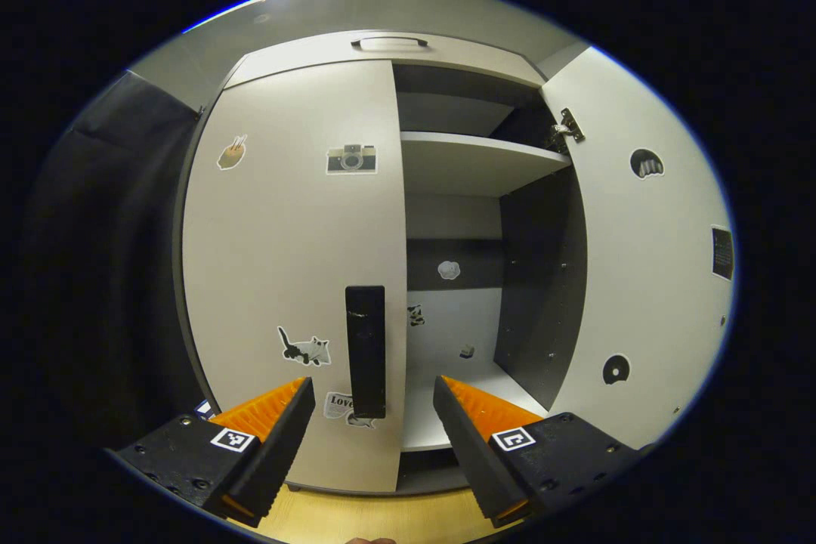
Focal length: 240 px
<question>Between the pale floor panel near column 420, row 428 and the black vertical handle near column 366, row 352, what's the distance? A rough figure will do.</question>
<answer>about 26 centimeters</answer>
<question>What distance is the shelf near column 473, row 155 from the camera at? A rough figure will do.</question>
<answer>about 27 centimeters</answer>
<question>Do you know how wide the black vertical handle near column 366, row 352 is? A rough figure will do.</question>
<answer>about 3 centimeters</answer>
<question>what is distance of the pale floor panel near column 420, row 428 to the camera
A rough figure will do.</question>
<answer>about 31 centimeters</answer>
